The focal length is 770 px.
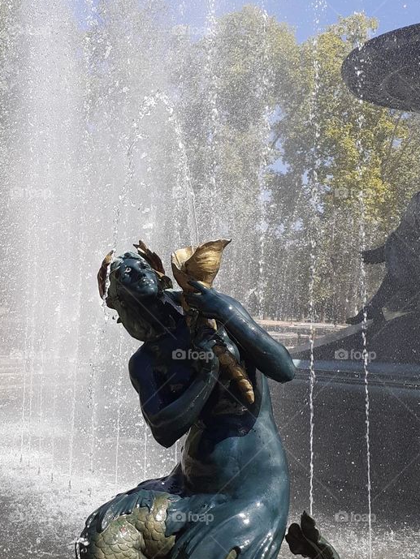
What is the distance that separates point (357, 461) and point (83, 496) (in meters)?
2.69

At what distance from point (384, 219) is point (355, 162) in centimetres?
225

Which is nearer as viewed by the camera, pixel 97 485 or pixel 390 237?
pixel 97 485

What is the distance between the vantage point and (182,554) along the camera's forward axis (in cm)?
332

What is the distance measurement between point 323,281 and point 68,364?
14.9 m

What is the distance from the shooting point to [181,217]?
2601cm

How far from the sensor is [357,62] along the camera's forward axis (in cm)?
1003

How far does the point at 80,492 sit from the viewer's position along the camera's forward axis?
24.2 feet

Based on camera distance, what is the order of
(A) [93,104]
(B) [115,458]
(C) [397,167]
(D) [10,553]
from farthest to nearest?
(C) [397,167] > (A) [93,104] > (B) [115,458] > (D) [10,553]

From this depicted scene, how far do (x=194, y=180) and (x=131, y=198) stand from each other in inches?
324

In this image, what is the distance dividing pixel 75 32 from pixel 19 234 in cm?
630

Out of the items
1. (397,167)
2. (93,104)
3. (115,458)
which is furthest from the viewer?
(397,167)

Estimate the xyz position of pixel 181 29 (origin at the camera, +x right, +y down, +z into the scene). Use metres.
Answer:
(-1.09, -9.45, 29.41)

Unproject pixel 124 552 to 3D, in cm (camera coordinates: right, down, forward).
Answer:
(-37, 119, 329)

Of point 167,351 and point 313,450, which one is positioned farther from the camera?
point 313,450

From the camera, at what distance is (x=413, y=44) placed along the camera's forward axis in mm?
9282

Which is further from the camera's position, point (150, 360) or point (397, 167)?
point (397, 167)

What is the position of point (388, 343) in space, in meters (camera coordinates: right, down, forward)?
(2.17, 0.79, 9.45)

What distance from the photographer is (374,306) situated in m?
9.81

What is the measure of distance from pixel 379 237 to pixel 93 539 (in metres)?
25.3

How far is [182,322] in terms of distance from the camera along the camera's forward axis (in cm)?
362

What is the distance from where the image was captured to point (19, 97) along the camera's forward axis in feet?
76.0

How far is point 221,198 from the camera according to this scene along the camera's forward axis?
32.1 meters
